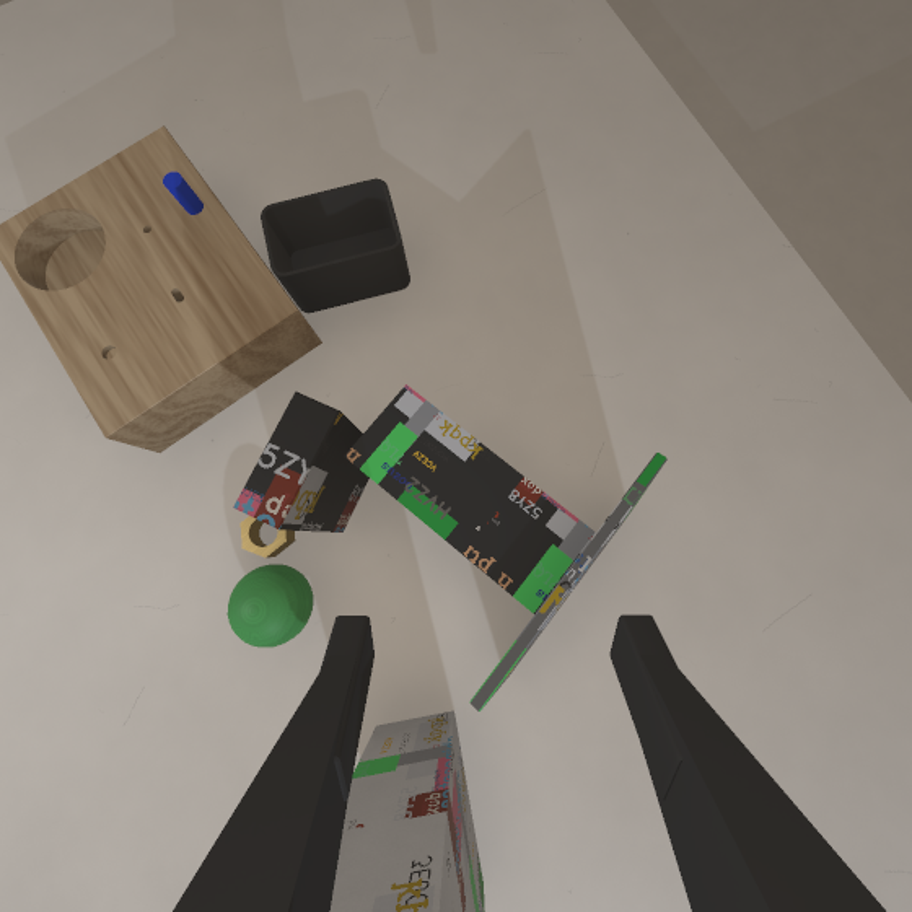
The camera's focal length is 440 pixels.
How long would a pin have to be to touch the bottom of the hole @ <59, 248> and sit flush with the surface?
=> About 19 millimetres.
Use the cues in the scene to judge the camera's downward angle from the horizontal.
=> About 79°.
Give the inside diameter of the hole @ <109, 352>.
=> About 8 millimetres.
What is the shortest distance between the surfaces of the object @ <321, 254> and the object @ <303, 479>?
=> About 91 millimetres.
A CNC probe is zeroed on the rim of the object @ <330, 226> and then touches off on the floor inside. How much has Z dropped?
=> About 40 millimetres.
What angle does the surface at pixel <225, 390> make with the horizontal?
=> About 90°.
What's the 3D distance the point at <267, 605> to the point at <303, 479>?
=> About 83 millimetres.
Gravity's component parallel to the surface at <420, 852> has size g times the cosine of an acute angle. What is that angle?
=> About 0°.
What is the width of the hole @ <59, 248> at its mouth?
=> About 54 millimetres.
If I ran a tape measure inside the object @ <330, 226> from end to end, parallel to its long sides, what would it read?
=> About 73 millimetres.
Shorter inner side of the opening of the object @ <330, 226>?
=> About 44 millimetres.
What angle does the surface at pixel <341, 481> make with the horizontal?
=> About 90°.
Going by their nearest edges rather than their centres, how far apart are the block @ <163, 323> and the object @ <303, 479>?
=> About 65 millimetres.
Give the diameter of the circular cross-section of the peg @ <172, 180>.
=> About 11 millimetres.
